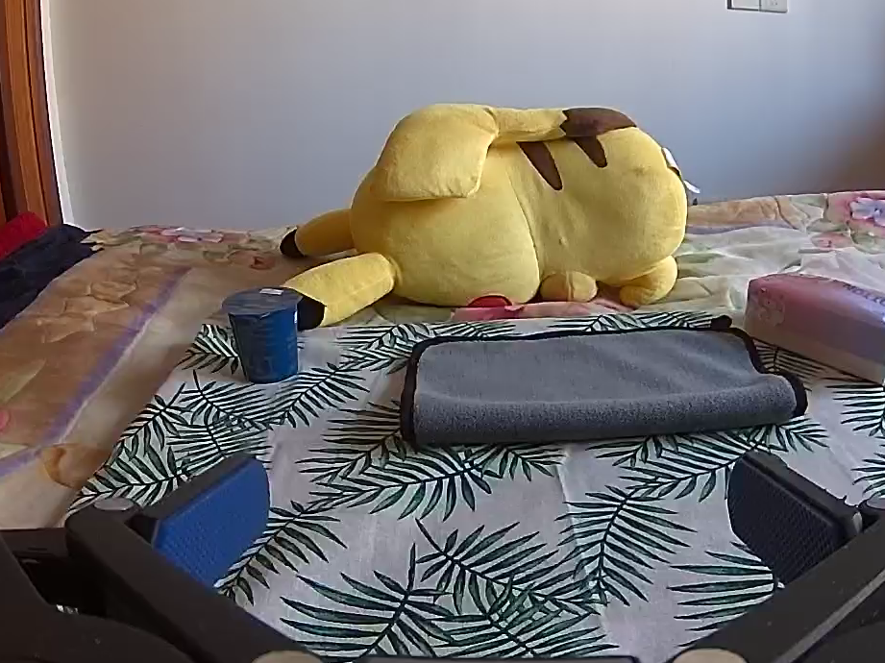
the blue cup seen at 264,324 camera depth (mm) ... 562
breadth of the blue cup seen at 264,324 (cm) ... 5.4
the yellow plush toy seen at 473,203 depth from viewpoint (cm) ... 76.2
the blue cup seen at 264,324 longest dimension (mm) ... 80
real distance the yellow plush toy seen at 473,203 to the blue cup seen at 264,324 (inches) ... 11.2
